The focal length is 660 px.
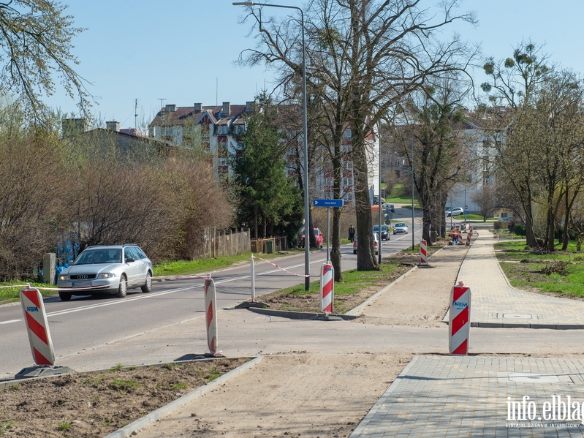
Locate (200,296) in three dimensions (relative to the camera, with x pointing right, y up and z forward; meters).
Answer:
(-2.72, -2.30, 19.63)

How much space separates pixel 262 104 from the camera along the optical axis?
25.7m

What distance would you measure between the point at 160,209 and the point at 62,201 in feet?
19.7

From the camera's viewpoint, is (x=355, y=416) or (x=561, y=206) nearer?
(x=355, y=416)

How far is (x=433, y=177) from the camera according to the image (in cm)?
4720

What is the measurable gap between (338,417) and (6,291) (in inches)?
663

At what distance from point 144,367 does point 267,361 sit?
1.68m

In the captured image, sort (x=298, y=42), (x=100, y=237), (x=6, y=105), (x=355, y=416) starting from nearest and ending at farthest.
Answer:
1. (x=355, y=416)
2. (x=298, y=42)
3. (x=100, y=237)
4. (x=6, y=105)

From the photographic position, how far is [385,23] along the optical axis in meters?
24.8

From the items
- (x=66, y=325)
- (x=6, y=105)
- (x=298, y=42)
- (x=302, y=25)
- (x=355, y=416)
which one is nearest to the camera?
(x=355, y=416)

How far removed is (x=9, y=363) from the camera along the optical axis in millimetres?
9374

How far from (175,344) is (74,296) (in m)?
10.5

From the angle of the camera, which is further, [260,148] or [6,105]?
[260,148]

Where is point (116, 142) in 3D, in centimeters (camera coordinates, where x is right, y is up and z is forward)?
(-1266, 554, 4765)

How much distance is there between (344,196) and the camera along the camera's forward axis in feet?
93.7

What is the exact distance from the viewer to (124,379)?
771cm

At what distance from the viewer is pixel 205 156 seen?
47948 mm

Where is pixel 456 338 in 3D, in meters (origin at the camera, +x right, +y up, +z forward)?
(2.42, -1.76, 9.71)

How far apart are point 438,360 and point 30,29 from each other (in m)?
14.7

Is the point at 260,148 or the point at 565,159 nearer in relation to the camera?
the point at 565,159

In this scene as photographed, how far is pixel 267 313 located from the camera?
15454mm

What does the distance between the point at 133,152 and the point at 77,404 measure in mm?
41148

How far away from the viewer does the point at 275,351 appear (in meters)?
10.2
